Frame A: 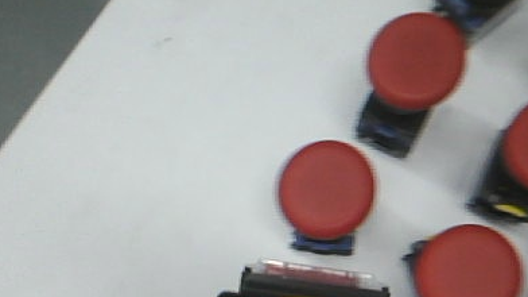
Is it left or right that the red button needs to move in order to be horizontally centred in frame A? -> left
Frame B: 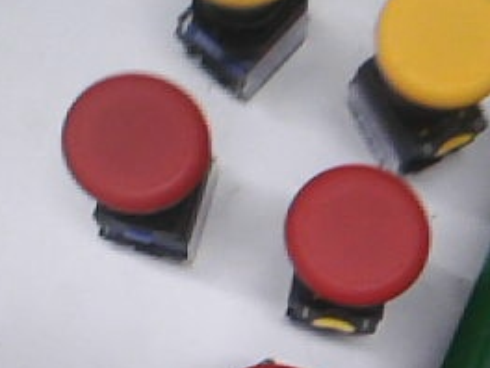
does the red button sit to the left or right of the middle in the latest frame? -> left
